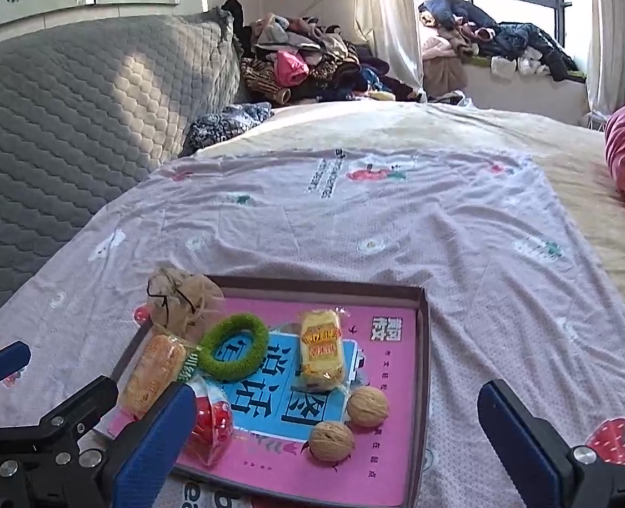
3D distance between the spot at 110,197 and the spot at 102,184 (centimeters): 5
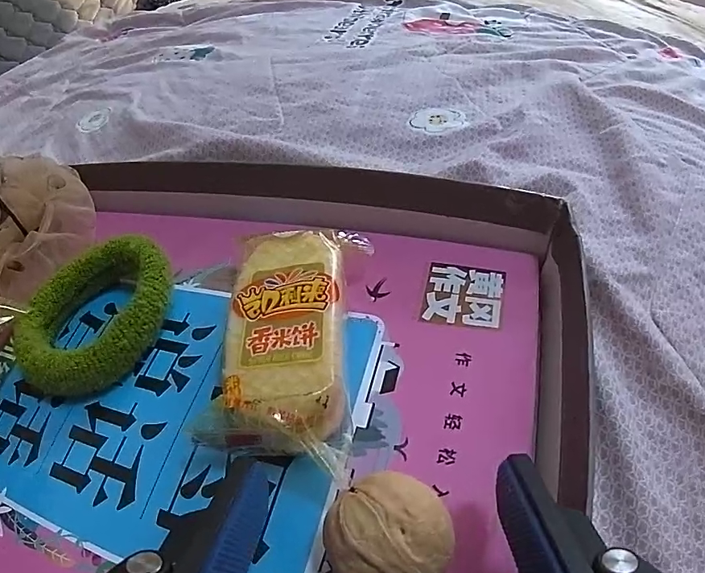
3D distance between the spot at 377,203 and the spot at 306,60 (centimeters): 23
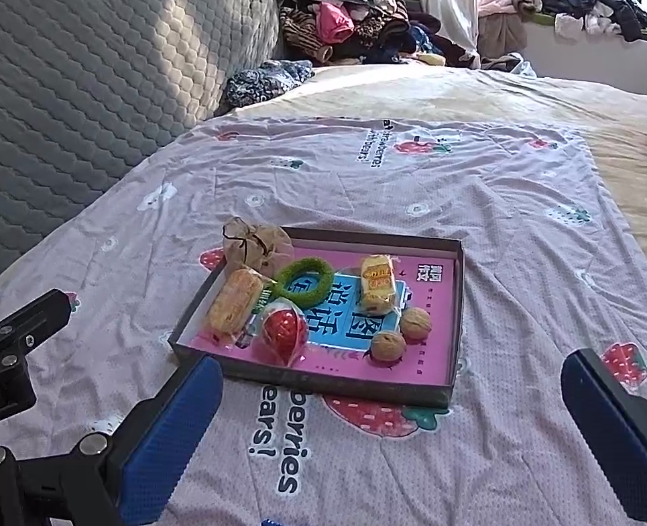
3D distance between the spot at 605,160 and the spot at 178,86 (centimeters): 115
